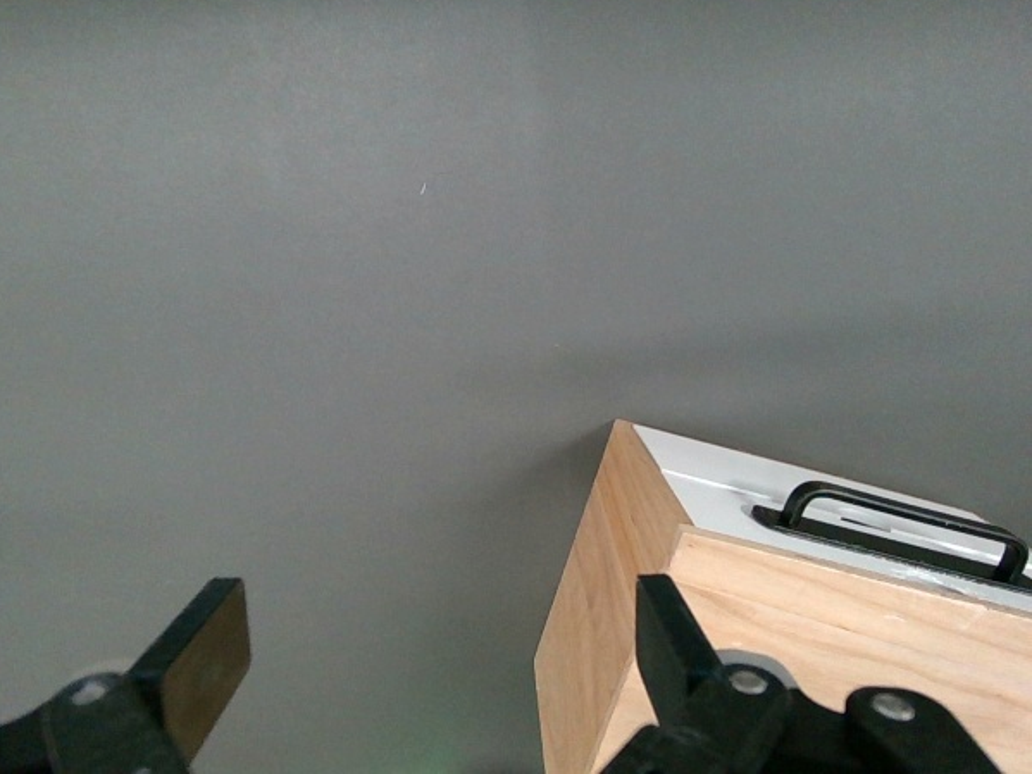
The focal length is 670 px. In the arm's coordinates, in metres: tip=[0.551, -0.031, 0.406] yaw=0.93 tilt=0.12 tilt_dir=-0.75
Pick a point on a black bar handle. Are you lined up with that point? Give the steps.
Black bar handle: pixel (981, 528)
Spot straight below the gripper: (480, 339)
Error right in the picture ≈ 0.335 m
Error up in the picture ≈ -0.106 m
Picture right, in the arm's axes = (cos(yaw), sin(yaw)) = (cos(0.93), sin(0.93)) = (0.598, 0.802)
Picture up, in the arm's axes = (-sin(yaw), cos(yaw)) = (-0.802, 0.598)
Move = error right * picture right + error up * picture up = 0.335 * (0.598, 0.802) + (-0.106) * (-0.802, 0.598) = (0.285, 0.205) m
Goal = tip + move = (0.551, -0.031) + (0.285, 0.205) = (0.836, 0.174) m
Distance to move = sqrt(0.285^2 + 0.205^2) = 0.351 m
Lined up (within 0.02 m)? 0.351 >= 0.02, so no
